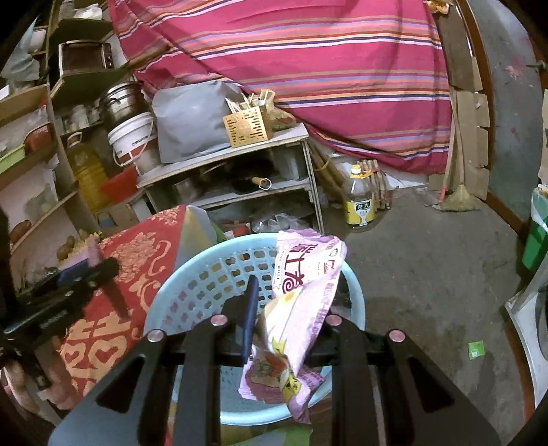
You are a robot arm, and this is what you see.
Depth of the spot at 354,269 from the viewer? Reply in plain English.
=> Around 84.0 cm.
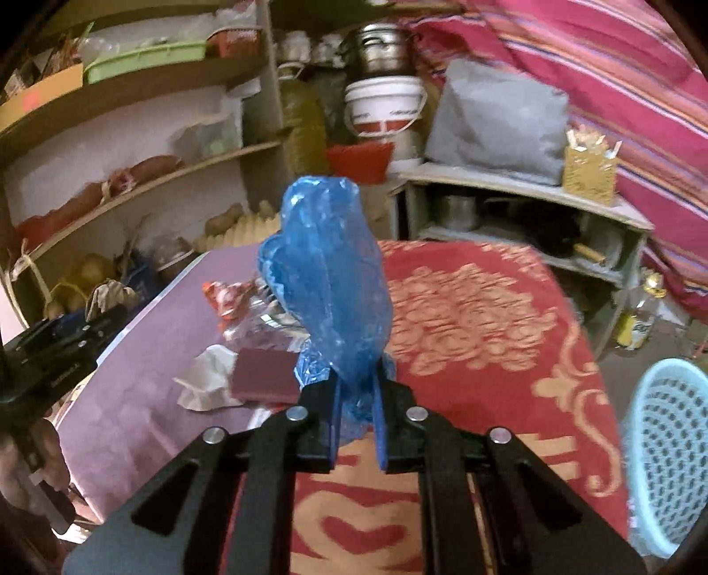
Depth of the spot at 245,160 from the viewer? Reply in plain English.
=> Around 86.6 cm.
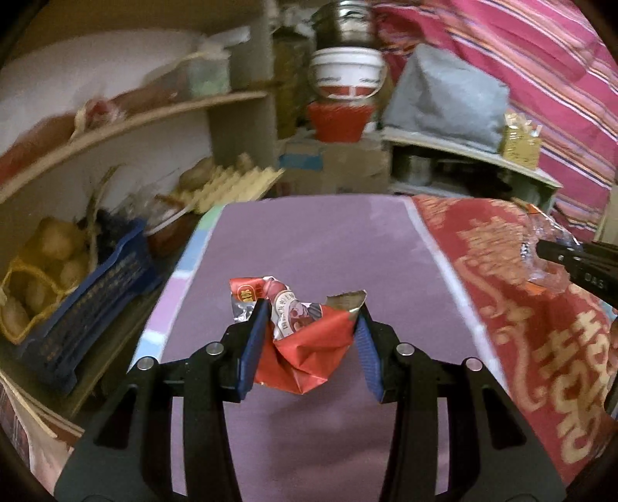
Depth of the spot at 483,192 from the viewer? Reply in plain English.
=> Around 72.7 cm.
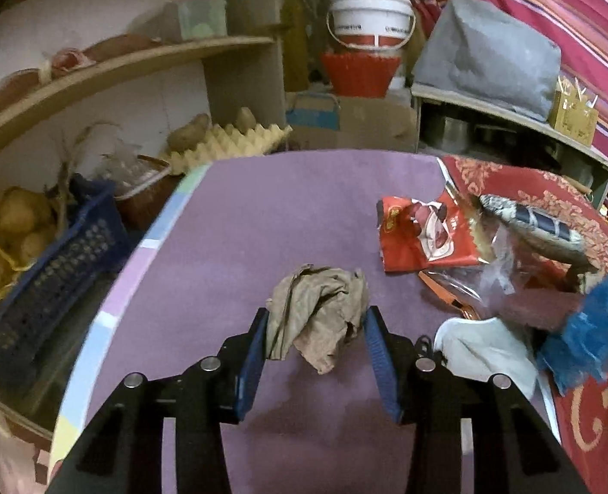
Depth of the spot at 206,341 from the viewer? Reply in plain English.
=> Around 17.0 cm.
